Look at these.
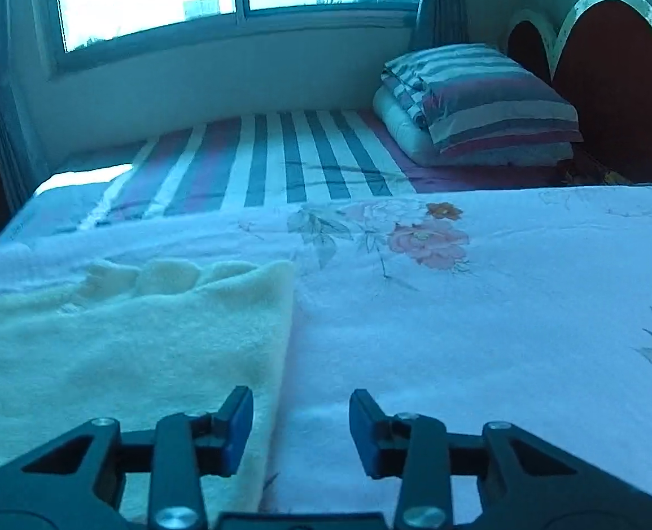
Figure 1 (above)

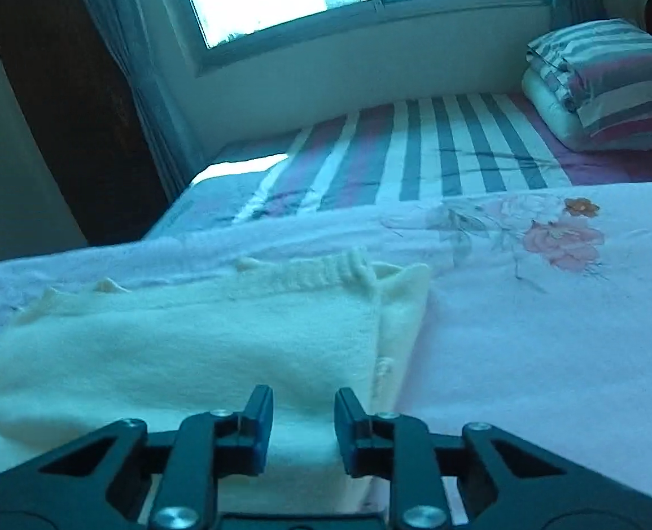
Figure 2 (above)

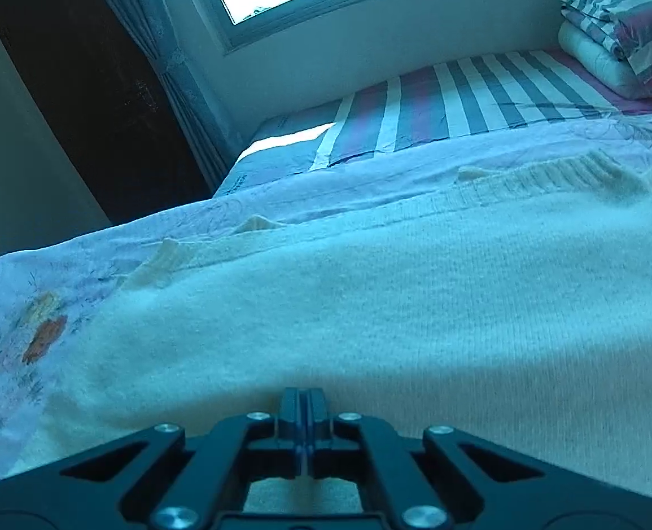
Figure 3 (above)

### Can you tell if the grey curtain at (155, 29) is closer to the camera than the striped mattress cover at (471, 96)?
no

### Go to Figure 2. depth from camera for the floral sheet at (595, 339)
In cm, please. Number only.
18.5

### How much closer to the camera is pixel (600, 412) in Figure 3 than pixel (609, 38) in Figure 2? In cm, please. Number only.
78.7

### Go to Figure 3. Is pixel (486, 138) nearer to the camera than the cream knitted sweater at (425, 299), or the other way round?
cream knitted sweater at (425, 299)

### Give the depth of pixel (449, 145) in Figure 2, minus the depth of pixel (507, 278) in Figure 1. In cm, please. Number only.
92.8

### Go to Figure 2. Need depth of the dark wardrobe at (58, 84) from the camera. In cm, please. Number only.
182.6

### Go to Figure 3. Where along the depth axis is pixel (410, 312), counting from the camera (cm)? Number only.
18.4

